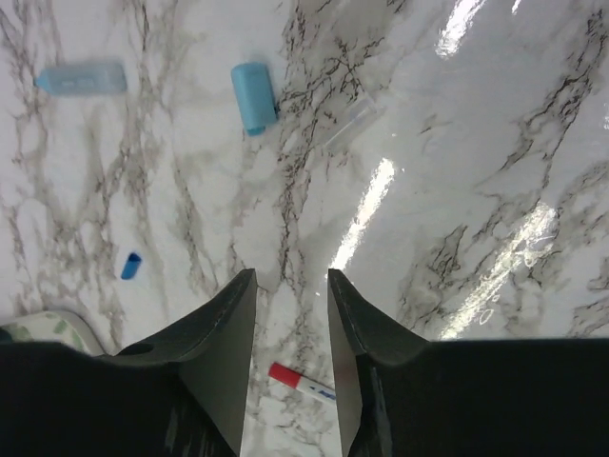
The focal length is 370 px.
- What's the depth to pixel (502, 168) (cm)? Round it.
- Around 21 centimetres
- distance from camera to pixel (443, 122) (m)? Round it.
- Around 0.22 metres
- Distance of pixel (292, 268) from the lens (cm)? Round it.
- Around 30 centimetres
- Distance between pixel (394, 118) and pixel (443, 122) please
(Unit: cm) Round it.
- Around 3 centimetres
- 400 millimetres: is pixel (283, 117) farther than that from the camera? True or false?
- False
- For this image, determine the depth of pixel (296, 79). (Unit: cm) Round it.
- Around 24 centimetres
